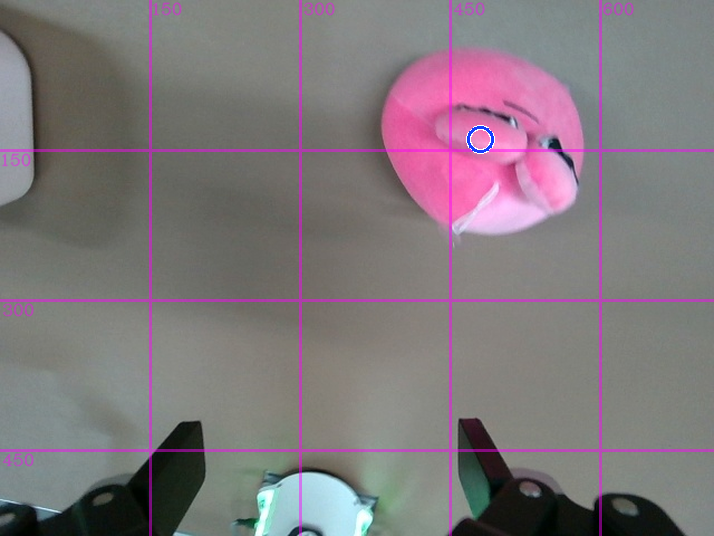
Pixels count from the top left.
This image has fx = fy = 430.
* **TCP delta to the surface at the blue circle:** right 9.3 centimeters, up 13.2 centimeters and forward 14.1 centimeters
